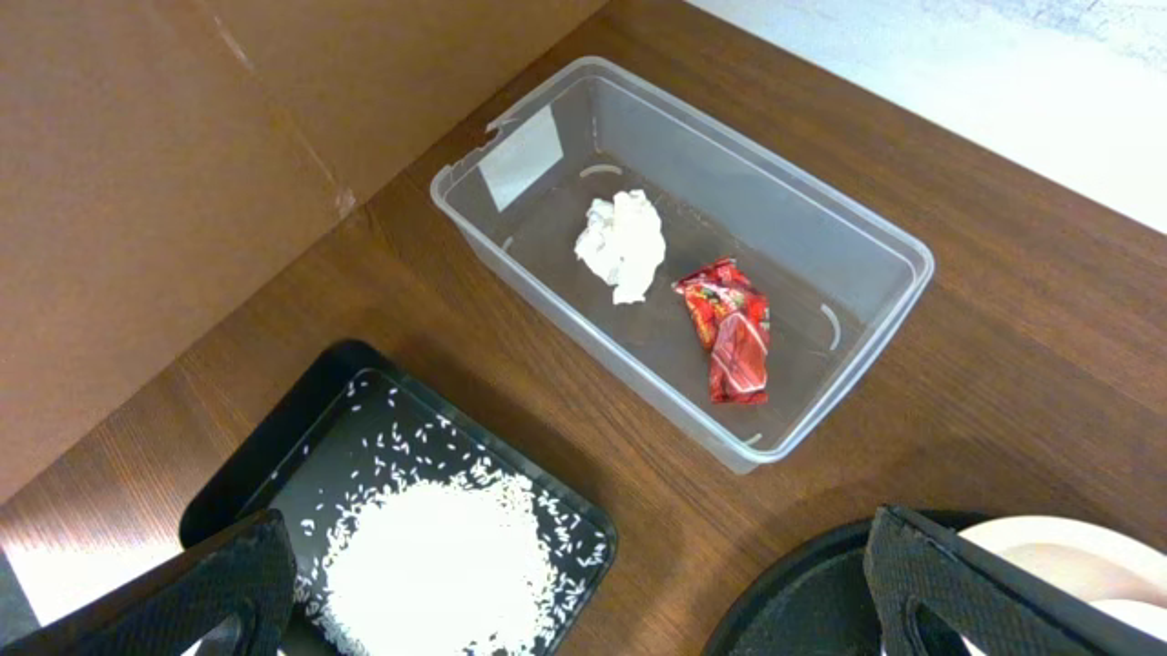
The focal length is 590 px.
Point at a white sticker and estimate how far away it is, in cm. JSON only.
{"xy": [529, 153], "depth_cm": 50.2}
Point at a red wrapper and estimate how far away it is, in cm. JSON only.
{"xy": [726, 303], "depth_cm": 45.0}
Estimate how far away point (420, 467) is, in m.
0.447
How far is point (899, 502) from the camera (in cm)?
40.8
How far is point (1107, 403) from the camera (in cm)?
42.4
